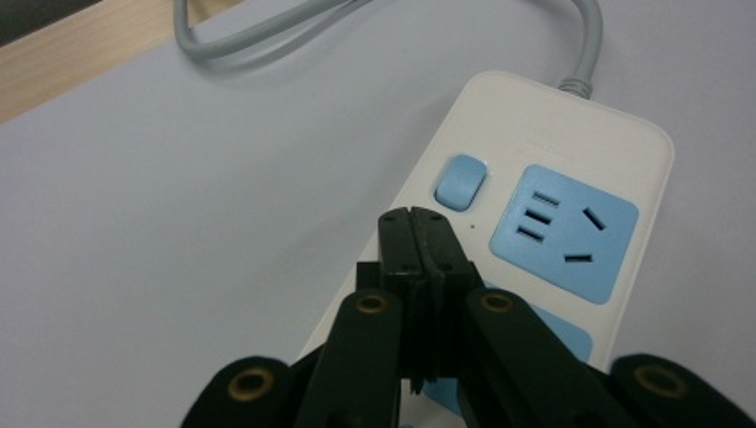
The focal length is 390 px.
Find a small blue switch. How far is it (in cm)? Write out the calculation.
Pixel: (462, 177)
Opposite edges: (443, 173), (476, 190)
Apparent size = √((476 - 443)² + (190 - 173)²) = 37 px
Real size ≈ 1.2 cm
Distance from the camera = focal length · real size / apparent size = 390 · 1.2 / 37 = 12.6 cm
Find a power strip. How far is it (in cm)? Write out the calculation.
Pixel: (542, 170)
Opposite edges: (439, 131), (640, 256)
Apparent size = √((640 - 439)² + (256 - 131)²) = 237 px
Real size ≈ 7.2 cm
Distance from the camera = focal length · real size / apparent size = 390 · 7.2 / 237 = 11.8 cm
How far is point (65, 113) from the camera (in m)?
0.190
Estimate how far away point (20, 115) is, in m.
0.191
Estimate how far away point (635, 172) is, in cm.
12.1
